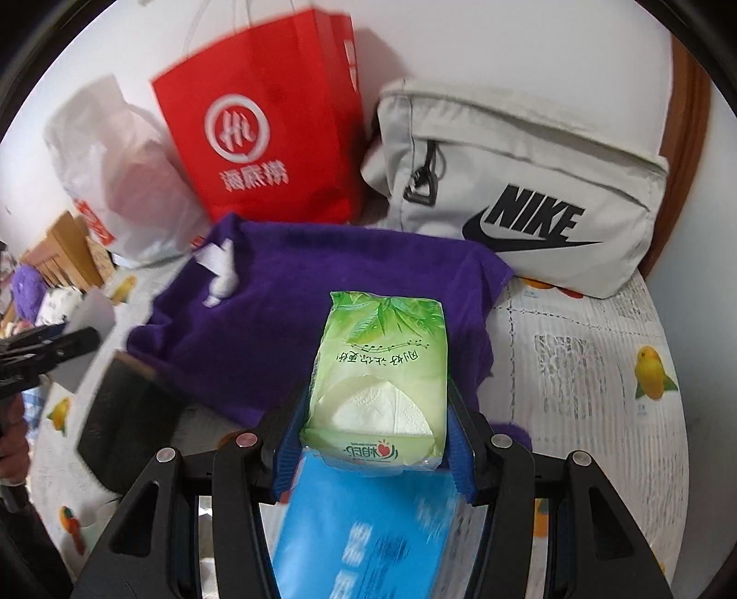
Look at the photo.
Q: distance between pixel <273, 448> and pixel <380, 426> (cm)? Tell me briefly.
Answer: ~3.7 centimetres
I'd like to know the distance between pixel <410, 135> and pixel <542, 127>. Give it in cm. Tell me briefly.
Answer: Roughly 12.9 centimetres in a straight line.
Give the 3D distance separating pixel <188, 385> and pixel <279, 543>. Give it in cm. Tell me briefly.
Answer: About 14.6 centimetres apart.
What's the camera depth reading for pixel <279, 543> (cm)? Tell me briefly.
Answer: 11.0 centimetres or so.
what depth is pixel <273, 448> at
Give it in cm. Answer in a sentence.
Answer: It's about 7.3 centimetres away.
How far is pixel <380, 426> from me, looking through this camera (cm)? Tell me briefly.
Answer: Roughly 9.1 centimetres.
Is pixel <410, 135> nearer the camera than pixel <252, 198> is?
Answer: Yes
